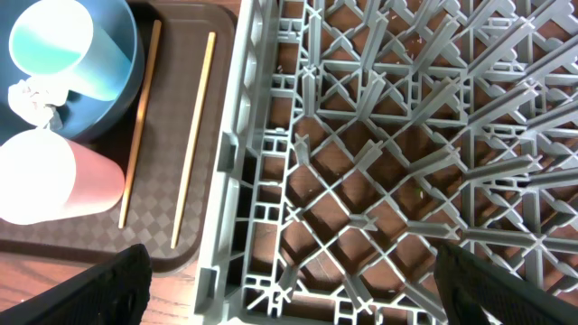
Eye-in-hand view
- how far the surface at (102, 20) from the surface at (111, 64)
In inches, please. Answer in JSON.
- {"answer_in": 3.8}
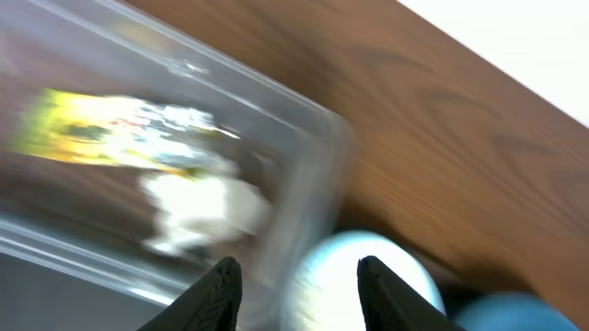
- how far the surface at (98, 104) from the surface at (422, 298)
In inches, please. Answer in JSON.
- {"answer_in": 10.5}
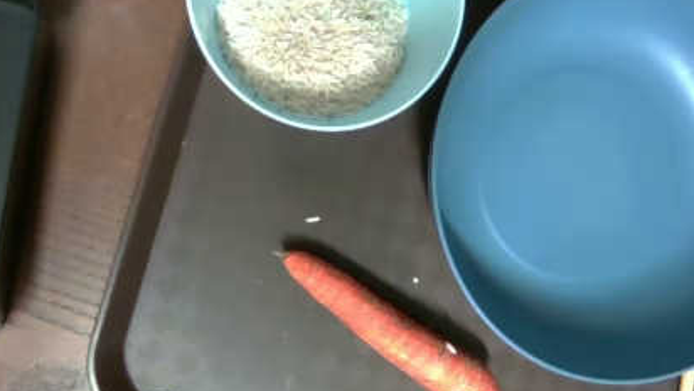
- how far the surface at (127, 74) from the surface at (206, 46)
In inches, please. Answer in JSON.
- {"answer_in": 2.5}
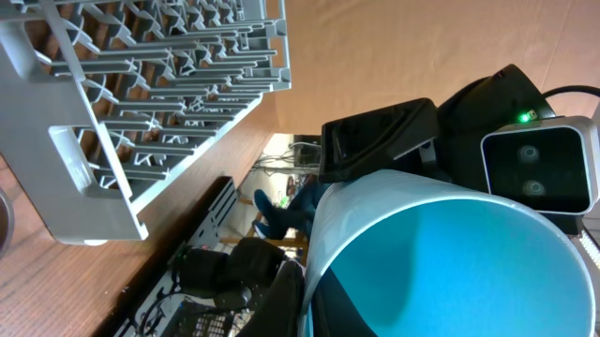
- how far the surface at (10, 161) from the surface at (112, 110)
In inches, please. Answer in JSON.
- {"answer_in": 4.4}
